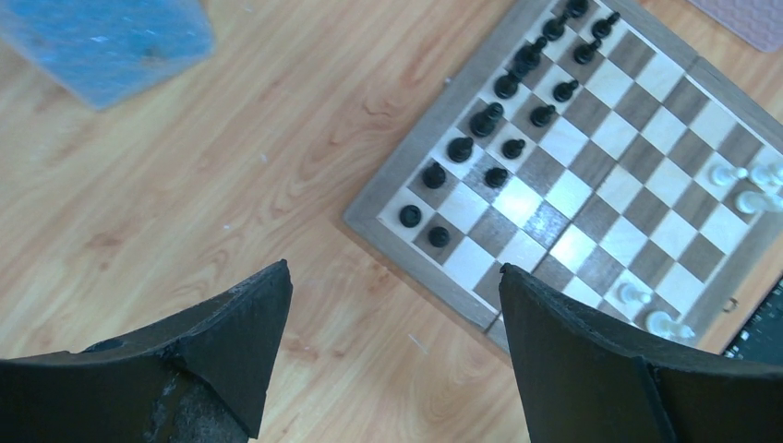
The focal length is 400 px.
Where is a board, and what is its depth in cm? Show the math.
Pixel: (608, 216)
Endpoints: (451, 81), (725, 301)
Apparent span = sqrt((725 - 451)**2 + (301 - 81)**2) = 351 px
Real span ~ 28.5 cm
Depth = focal length * real span / apparent span = 400 * 28.5 / 351 = 32.5 cm
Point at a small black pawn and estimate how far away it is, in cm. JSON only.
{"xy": [563, 89], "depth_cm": 30.7}
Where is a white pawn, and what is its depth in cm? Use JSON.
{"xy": [754, 202], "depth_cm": 32.1}
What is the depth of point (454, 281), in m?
0.31
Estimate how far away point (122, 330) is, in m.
0.32
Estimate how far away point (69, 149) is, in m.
0.32
